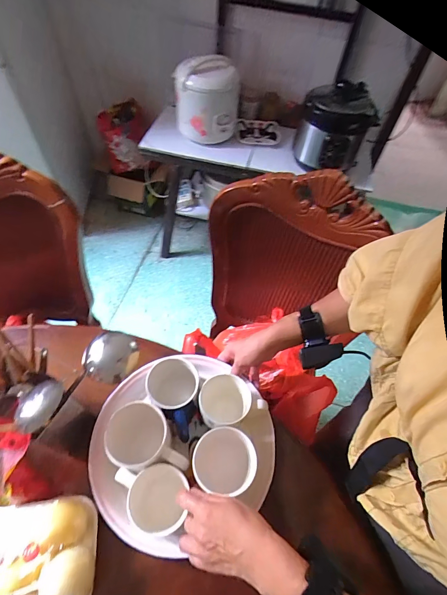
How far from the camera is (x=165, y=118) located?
1.742m

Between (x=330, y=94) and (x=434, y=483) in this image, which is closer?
(x=434, y=483)

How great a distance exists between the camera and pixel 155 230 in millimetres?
1920

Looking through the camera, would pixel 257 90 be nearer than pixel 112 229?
Yes

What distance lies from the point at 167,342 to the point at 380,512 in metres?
1.239

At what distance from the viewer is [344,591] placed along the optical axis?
0.328 metres

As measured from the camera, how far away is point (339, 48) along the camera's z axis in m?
1.482

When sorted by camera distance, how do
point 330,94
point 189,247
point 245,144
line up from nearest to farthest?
point 330,94 < point 245,144 < point 189,247

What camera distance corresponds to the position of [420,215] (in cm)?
237.5

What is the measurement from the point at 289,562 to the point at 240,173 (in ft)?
4.672

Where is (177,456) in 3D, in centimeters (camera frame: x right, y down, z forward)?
(-6.7, 23.1, 46.9)

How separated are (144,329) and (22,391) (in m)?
1.113

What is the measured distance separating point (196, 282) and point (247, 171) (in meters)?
0.617

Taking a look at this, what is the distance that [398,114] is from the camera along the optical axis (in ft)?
4.704

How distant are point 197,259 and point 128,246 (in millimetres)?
407

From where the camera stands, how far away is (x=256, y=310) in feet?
3.031

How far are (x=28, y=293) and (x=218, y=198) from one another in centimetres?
62.5

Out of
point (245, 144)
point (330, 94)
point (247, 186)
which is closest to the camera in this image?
point (247, 186)

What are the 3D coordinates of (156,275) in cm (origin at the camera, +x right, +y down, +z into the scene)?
(-36.8, -12.1, 176.8)

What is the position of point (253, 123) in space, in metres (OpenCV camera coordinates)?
(0.147, -0.844, 1.573)

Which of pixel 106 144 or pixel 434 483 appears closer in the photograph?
pixel 434 483

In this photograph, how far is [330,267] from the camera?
71.8cm

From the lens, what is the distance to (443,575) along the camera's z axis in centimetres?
37.2
